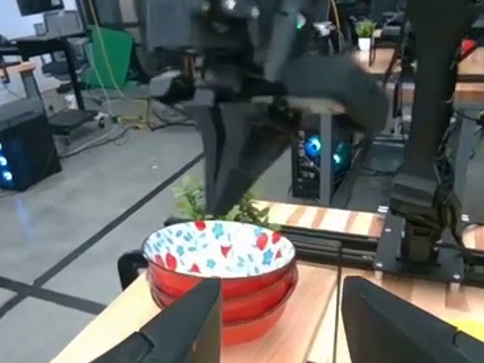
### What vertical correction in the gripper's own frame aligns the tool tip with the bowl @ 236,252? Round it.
down by 10 cm

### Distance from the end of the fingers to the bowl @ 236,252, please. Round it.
approx. 27 cm

